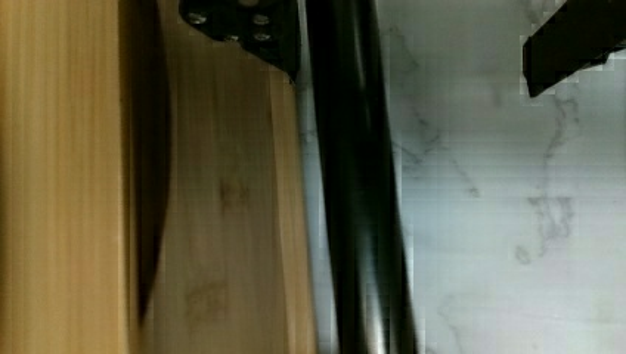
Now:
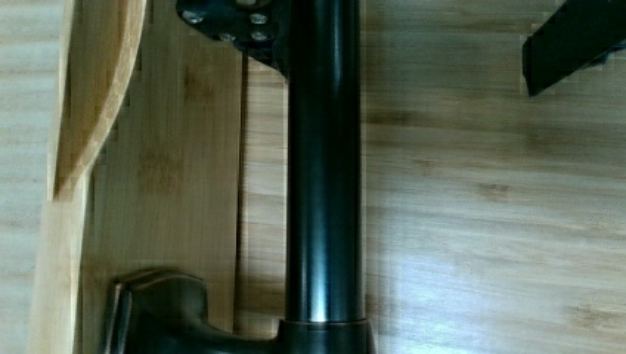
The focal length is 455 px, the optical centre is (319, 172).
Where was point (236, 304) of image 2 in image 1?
out of view
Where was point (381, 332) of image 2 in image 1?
out of view
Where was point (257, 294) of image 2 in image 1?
out of view
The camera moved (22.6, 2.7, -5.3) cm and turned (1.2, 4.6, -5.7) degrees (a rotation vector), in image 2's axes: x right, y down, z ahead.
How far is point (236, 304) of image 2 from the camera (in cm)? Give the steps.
In image 1: out of view, so can't triangulate
Estimated depth ≈ 19.9 cm
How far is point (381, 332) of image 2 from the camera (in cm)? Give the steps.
In image 1: out of view, so can't triangulate
Estimated depth ≈ 18.9 cm
